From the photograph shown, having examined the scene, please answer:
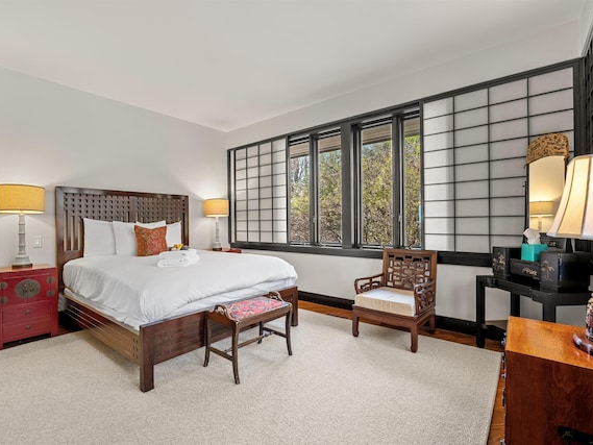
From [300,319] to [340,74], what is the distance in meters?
2.77

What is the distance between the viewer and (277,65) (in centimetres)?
322

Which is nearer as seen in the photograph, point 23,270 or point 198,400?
point 198,400

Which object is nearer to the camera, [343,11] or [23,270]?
[343,11]

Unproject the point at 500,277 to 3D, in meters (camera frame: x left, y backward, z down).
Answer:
(-1.68, -2.58, 0.46)

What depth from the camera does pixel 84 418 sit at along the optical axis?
1.81 m

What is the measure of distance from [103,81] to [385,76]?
10.4 ft

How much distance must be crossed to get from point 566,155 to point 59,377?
4.28 metres

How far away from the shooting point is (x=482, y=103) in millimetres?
3015

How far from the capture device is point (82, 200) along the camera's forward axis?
3793 mm

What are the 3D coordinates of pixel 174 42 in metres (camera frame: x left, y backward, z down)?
(1.08, -2.77, -1.60)

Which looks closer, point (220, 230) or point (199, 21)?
point (199, 21)

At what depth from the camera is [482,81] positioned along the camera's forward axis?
2.99 metres

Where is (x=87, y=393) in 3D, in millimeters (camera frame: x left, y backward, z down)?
(1385, -2068, 1131)

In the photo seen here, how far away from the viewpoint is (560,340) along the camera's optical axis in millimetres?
1220

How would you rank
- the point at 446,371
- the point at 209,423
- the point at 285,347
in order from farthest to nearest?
the point at 285,347, the point at 446,371, the point at 209,423

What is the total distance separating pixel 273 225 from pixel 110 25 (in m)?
3.10

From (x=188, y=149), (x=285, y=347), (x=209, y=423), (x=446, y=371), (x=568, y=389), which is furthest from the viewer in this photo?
(x=188, y=149)

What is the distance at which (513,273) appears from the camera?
8.33ft

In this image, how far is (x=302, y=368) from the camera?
2.38 metres

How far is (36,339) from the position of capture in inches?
121

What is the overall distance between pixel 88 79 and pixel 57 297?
2.37 m

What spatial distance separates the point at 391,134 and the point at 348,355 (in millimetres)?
2515
